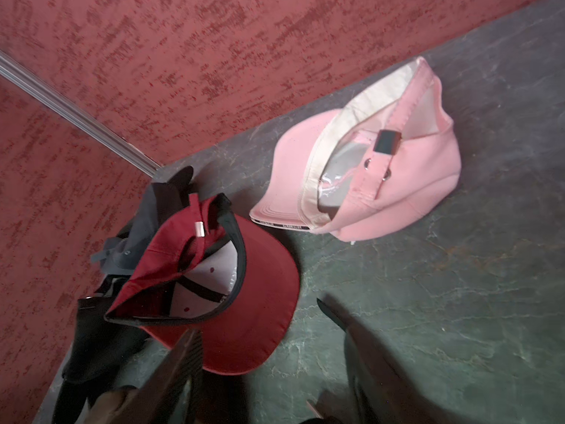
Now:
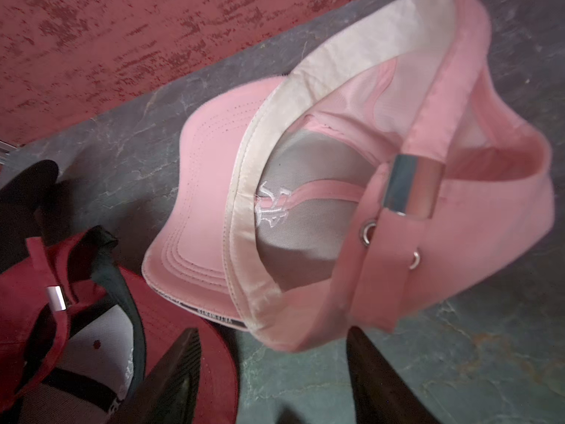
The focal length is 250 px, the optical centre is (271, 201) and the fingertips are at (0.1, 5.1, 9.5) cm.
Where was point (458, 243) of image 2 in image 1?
[407, 167]
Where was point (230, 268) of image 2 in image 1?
[301, 212]
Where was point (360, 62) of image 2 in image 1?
[385, 99]
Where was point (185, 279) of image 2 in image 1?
[274, 217]
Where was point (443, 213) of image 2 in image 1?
[399, 153]
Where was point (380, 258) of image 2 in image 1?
[370, 174]
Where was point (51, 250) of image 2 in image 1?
[200, 202]
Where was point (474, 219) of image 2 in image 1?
[413, 155]
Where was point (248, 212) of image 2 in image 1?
[313, 190]
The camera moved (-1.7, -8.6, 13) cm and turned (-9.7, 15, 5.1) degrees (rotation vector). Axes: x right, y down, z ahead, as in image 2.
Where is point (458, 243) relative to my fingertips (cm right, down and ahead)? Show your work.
Same point in image 1: (407, 167)
Lens distortion: small
Without the rotation = (407, 167) rotated by (9.7, -15, -5.1) degrees = (330, 119)
Disparity in x = 330 - 458 = -128 px
Pixels from centre = 330 - 271 = 59 px
Depth = (focal length * move right - pixels from centre * move ahead) / disparity = (250 * (-1.7) - 59 * 13) / (-128) = (-425 - 767) / (-128) = -1192 / (-128) = 9.3 cm
Right of the camera = (x - centre x) * depth / focal length = (458 - 271) * 9.3 / 250 = 7.0 cm
Down from the camera = (y - centre y) * depth / focal length = (243 - 201) * 9.3 / 250 = 1.6 cm
From the fingertips = (right, down, depth) - fingertips = (7.0, 1.6, 9.3) - (0.1, 5.1, 9.5) = (6.9, -3.5, -0.2) cm
Between the fingers? no
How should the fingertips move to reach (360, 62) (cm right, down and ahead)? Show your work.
Same point in image 1: (385, 99)
Lens distortion: small
Without the rotation = (385, 99) rotated by (9.7, -15, -5.1) degrees = (308, 49)
Disparity in x = 308 - 360 = -52 px
Pixels from centre = 308 - 271 = 37 px
Depth = (focal length * move right - pixels from centre * move ahead) / disparity = (250 * (-1.7) - 37 * 13) / (-52) = (-425 - 481) / (-52) = -906 / (-52) = 17.4 cm
Right of the camera: about 6.2 cm
Down from the camera: about -9.0 cm
From the fingertips = (right, down, depth) - fingertips = (6.2, -9.0, 17.4) - (0.1, 5.1, 9.5) = (6.1, -14.1, 7.9) cm
Between the fingers? no
